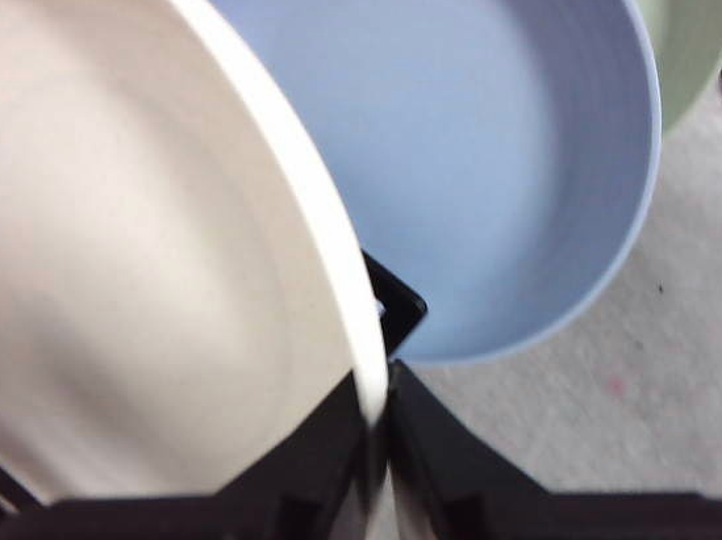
Point to a plate. (121, 260)
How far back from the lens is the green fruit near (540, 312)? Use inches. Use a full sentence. I can't answer that: there isn't a green fruit in the photo.
